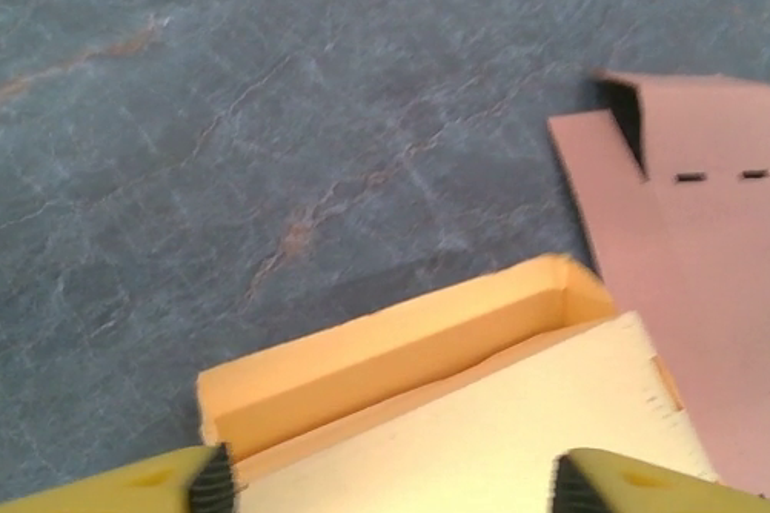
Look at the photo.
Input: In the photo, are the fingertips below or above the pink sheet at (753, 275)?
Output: Below.
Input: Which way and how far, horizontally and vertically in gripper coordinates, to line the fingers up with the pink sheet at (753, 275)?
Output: Right 17.8 cm, then down 6.8 cm.
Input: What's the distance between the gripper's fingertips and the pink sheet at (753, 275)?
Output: Approximately 27.4 cm.
